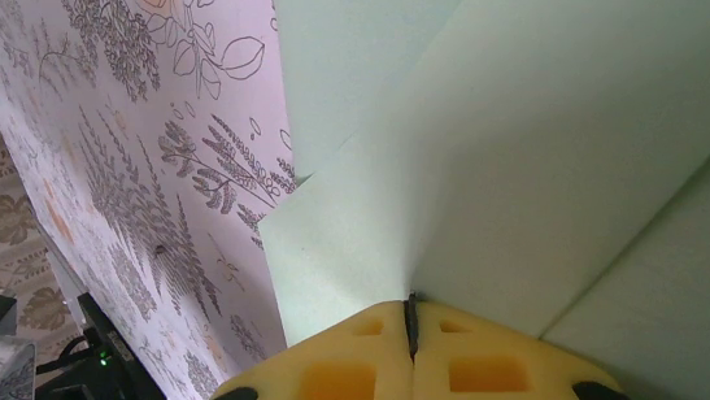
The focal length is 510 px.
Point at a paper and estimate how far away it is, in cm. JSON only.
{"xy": [645, 8], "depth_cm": 4.9}
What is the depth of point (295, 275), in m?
0.128
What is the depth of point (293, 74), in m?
0.094
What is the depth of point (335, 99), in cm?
8.8
